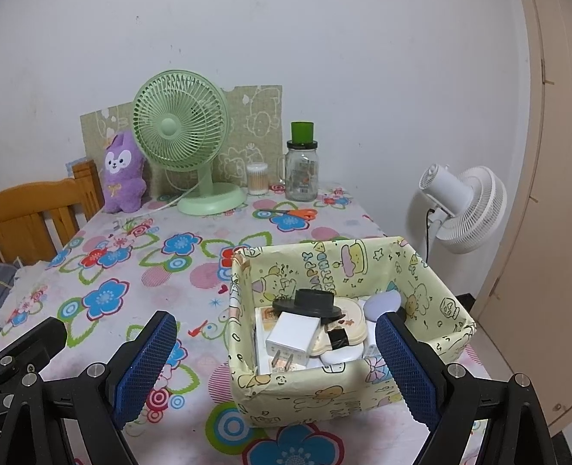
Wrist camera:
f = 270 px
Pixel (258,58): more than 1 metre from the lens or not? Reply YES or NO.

NO

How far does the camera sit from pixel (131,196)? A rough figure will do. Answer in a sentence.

I'd say 0.59 metres.

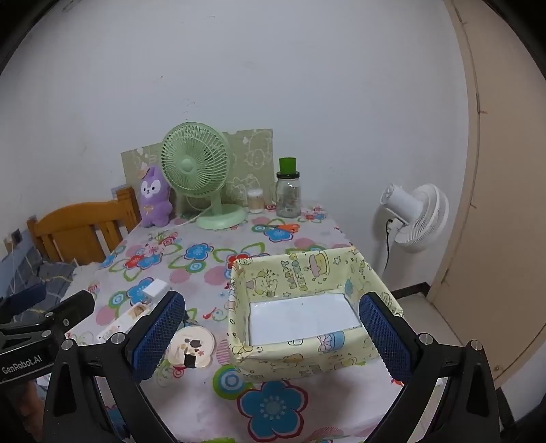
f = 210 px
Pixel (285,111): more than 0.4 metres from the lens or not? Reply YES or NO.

YES

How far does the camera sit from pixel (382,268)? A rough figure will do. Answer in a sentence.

I'd say 0.96 metres.

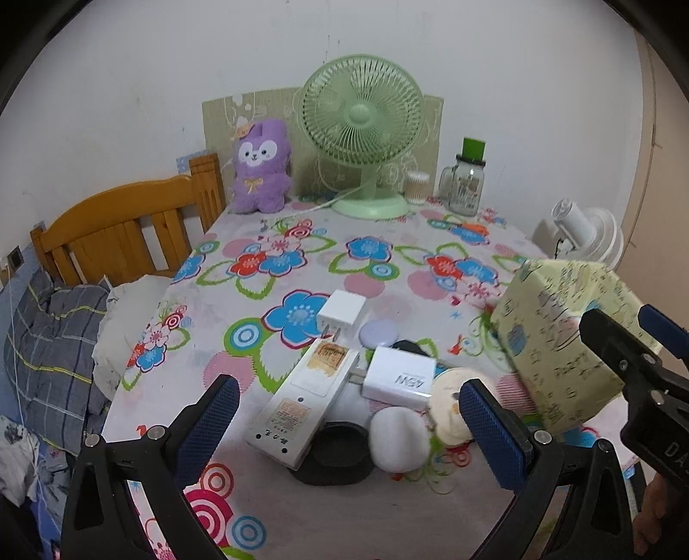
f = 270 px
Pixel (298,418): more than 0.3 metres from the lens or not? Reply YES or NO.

NO

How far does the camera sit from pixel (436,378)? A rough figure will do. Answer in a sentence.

I'd say 0.22 metres.

